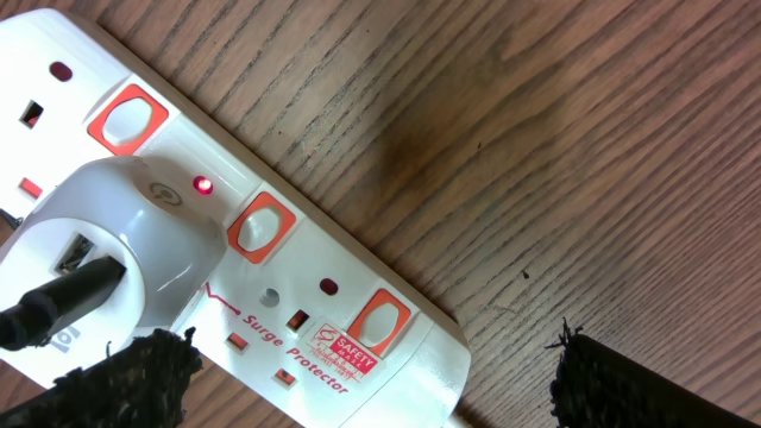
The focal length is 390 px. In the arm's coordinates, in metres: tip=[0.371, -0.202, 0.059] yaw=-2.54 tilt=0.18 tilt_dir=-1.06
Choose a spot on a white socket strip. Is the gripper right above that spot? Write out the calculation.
White socket strip: pixel (318, 327)
Going straight down, the gripper lands at: (375, 276)
Offset right in the picture ≈ -0.020 m
Offset up in the picture ≈ -0.017 m
Picture right, in the arm's axes = (cos(yaw), sin(yaw)) = (cos(-2.54), sin(-2.54)) = (-0.824, -0.566)
Picture up, in the arm's axes = (-sin(yaw), cos(yaw)) = (0.566, -0.824)
Move = offset right · picture right + offset up · picture up = -0.020 · (-0.824, -0.566) + (-0.017) · (0.566, -0.824) = (0.007, 0.025) m
Target = tip + move = (0.371, -0.202) + (0.007, 0.025) = (0.378, -0.177) m
Distance to move = √(0.007² + 0.025²) = 0.026 m
Lined up (within 0.02 m)? 0.026 ≥ 0.02, so no
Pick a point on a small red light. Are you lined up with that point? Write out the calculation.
Small red light: pixel (202, 183)
Going straight down, the gripper lands at: (375, 276)
Offset right in the picture ≈ -0.058 m
Offset up in the picture ≈ 0.035 m
Picture right, in the arm's axes = (cos(yaw), sin(yaw)) = (cos(-2.54), sin(-2.54)) = (-0.824, -0.566)
Picture up, in the arm's axes = (-sin(yaw), cos(yaw)) = (0.566, -0.824)
Move = offset right · picture right + offset up · picture up = -0.058 · (-0.824, -0.566) + 0.035 · (0.566, -0.824) = (0.068, 0.004) m
Target = tip + move = (0.371, -0.202) + (0.068, 0.004) = (0.439, -0.198) m
Distance to move = √(0.068² + 0.004²) = 0.068 m
Lined up (within 0.02 m)? 0.068 ≥ 0.02, so no
